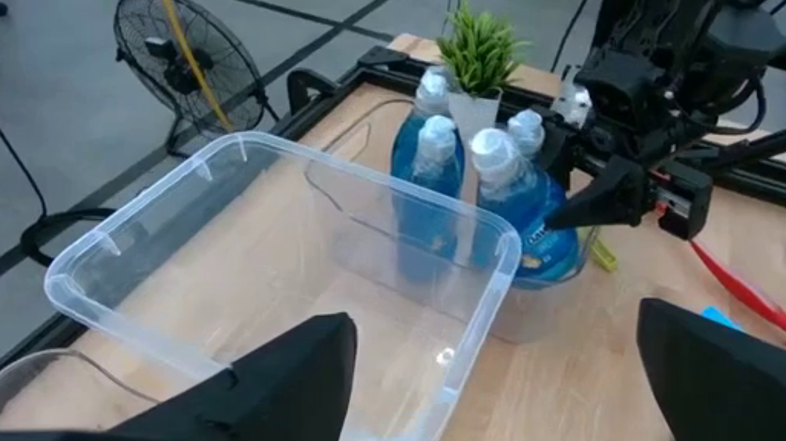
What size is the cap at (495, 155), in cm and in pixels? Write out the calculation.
True size ≈ 4.0 cm
Opposite edges: (495, 129), (495, 182)
Size in the image = 182 − 129 = 53 px
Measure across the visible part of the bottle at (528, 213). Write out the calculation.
True size ≈ 13.5 cm
Opposite edges: (482, 130), (563, 276)
Size in the image = √((563 − 482)² + (276 − 130)²) = 167 px
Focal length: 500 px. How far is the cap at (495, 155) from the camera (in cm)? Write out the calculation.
Depth = focal length × true size / size in the image = 500 × 4.0 / 53 = 37.7 cm
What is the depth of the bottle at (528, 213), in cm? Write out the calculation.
Depth = focal length × true size / size in the image = 500 × 13.5 / 167 = 40.4 cm
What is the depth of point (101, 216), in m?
1.385
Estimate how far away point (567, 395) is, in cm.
41.9
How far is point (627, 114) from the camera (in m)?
0.374
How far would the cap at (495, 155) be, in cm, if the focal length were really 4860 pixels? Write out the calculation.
Depth = focal length × true size / size in the image = 4860 × 4.0 / 53 = 366.8 cm
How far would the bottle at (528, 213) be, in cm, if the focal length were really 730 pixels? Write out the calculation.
Depth = focal length × true size / size in the image = 730 × 13.5 / 167 = 59.0 cm
